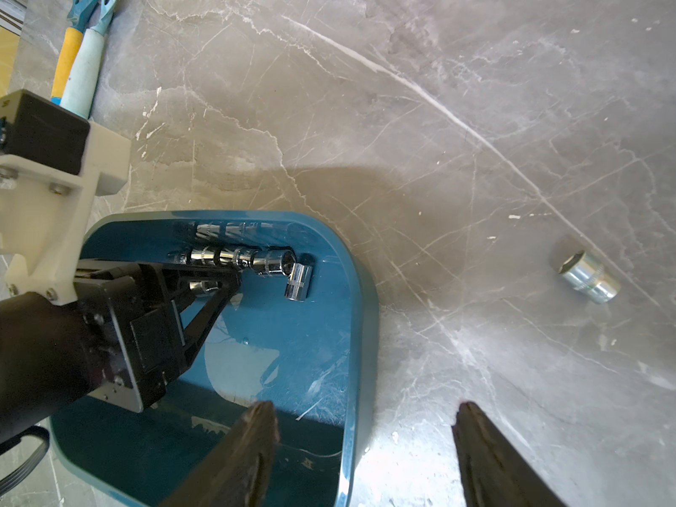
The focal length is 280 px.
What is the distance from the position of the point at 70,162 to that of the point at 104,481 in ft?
0.56

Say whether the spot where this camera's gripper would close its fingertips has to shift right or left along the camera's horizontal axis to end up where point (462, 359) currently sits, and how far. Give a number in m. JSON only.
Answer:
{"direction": "right", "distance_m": 0.071}

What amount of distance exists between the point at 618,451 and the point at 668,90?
184mm

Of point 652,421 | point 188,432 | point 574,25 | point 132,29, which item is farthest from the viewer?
point 132,29

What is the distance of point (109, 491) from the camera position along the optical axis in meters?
0.17

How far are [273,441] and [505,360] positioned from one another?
0.14m

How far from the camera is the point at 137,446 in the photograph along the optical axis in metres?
0.21

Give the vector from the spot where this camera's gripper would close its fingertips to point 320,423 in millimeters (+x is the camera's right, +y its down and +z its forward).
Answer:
(-18, 60, 106)

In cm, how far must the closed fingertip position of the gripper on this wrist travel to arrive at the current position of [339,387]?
11.0

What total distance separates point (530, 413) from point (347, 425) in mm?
108

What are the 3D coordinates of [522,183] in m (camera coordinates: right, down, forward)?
(0.115, -0.040, 0.171)

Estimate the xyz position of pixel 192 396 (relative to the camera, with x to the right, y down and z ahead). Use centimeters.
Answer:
(-12.3, 11.4, 25.0)

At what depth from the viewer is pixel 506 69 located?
18.3cm

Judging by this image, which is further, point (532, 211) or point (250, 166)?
point (250, 166)

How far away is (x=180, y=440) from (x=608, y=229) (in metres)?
0.32

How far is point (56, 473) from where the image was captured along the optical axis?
1.041ft

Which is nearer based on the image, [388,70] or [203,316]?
[203,316]

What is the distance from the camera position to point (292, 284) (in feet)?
0.69

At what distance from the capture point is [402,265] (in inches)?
7.67

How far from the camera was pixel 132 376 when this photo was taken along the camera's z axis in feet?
0.45

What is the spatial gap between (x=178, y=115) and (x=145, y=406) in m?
0.28

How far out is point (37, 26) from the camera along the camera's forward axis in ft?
1.56

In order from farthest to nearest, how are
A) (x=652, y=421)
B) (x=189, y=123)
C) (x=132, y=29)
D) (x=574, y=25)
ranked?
(x=132, y=29)
(x=189, y=123)
(x=574, y=25)
(x=652, y=421)

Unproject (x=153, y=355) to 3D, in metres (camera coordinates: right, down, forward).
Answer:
(-0.089, 0.046, 0.144)

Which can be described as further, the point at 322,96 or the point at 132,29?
the point at 132,29

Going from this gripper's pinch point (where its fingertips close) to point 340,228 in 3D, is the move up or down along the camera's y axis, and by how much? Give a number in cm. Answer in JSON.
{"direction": "up", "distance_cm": 6.9}

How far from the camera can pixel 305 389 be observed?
0.686 ft
